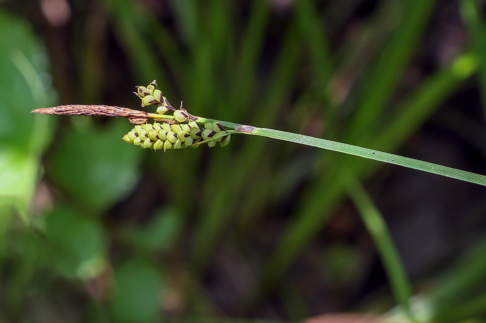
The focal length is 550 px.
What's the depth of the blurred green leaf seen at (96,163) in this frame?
17.5 centimeters.

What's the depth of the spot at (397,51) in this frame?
15.8 centimeters.

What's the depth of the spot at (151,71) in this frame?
18.9 centimeters.

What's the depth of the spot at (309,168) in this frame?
21.9 centimeters.

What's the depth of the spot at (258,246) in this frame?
23.0 centimeters.

